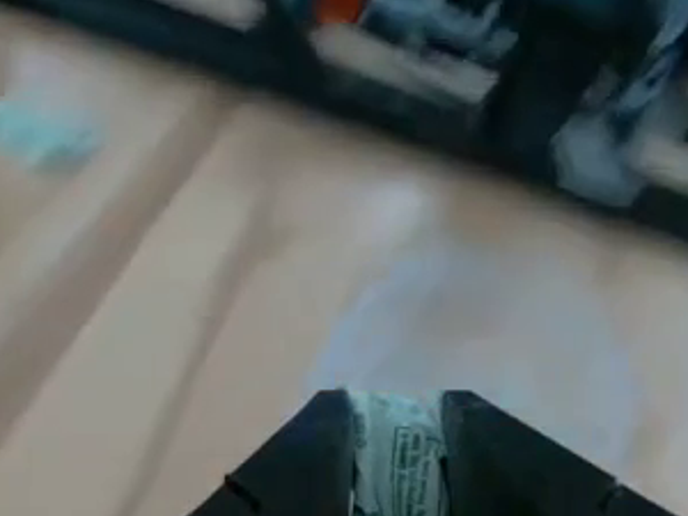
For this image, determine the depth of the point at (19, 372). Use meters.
~0.247 meters
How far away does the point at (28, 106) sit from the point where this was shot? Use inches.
~15.1 inches
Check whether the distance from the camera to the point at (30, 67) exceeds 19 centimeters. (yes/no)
Yes
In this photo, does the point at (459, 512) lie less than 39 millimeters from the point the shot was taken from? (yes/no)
No
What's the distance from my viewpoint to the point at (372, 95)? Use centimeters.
~48.4 centimeters
